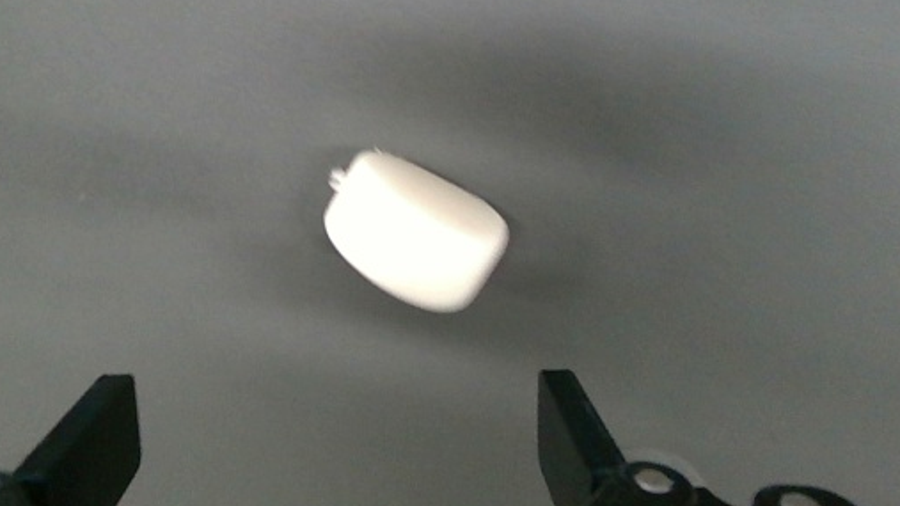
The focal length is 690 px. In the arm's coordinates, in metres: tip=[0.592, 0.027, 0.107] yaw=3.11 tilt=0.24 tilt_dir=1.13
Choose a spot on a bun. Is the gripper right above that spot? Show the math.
Bun: pixel (419, 235)
Spot straight below the gripper: (379, 253)
Gap right in the image ≈ 0.015 m
Gap up in the image ≈ 0.006 m
Image right, in the arm's axes = (cos(yaw), sin(yaw)) = (cos(3.11), sin(3.11)) = (-1.000, 0.032)
Image up, in the arm's axes = (-sin(yaw), cos(yaw)) = (-0.032, -1.000)
Move = gap right × image right + gap up × image up = 0.015 × (-1.000, 0.032) + 0.006 × (-0.032, -1.000) = (-0.015, -0.006) m
Target = tip + move = (0.592, 0.027) + (-0.015, -0.006) = (0.577, 0.021) m
Distance to move = √((-0.015)² + (-0.006)²) = 0.016 m
Lined up (within 0.02 m)? 0.016 < 0.02, so yes
